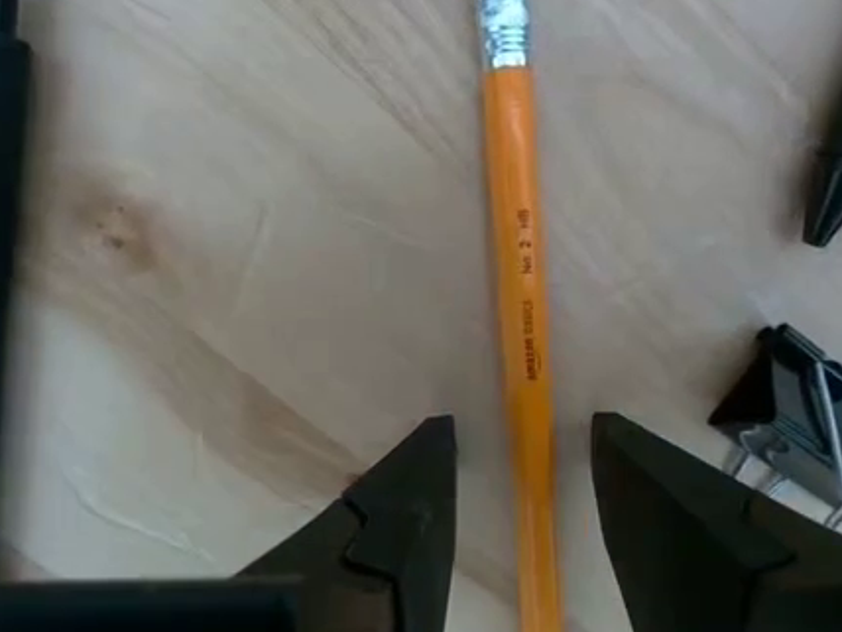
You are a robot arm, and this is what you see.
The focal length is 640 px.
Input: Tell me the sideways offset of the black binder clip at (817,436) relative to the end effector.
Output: Right: 1.8 in.
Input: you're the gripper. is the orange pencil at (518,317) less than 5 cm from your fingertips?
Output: Yes.
